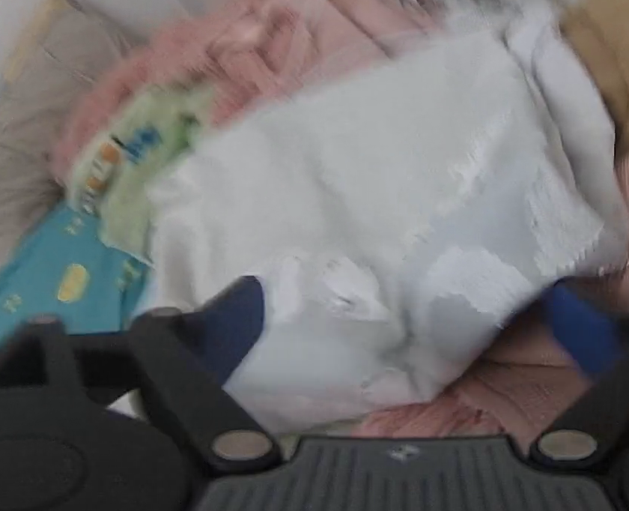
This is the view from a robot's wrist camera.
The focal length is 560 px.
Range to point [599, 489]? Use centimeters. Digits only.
5.0

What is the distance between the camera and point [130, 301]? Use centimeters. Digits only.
69.4

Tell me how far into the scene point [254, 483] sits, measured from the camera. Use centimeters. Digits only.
5.6

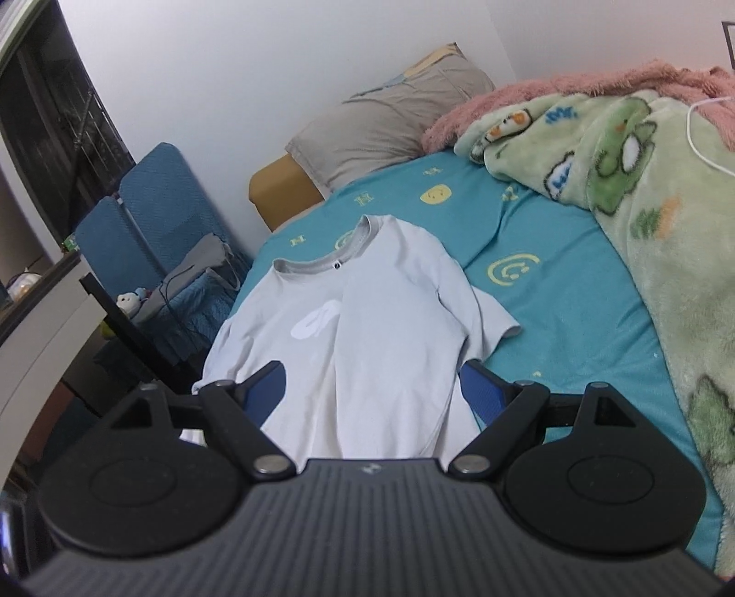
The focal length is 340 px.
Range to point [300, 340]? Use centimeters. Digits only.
46.7

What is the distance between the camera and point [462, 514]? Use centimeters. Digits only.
4.3

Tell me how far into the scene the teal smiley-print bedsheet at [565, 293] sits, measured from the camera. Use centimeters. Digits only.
34.1

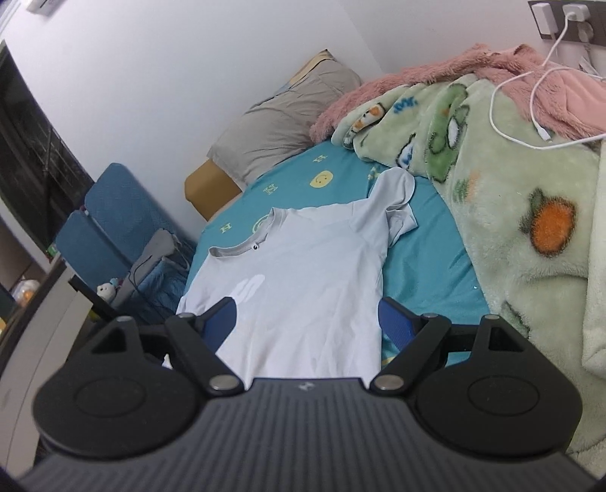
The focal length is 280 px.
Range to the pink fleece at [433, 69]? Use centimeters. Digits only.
49.2

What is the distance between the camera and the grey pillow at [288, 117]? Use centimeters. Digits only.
100.7

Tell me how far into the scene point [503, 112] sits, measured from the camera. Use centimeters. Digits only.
27.1

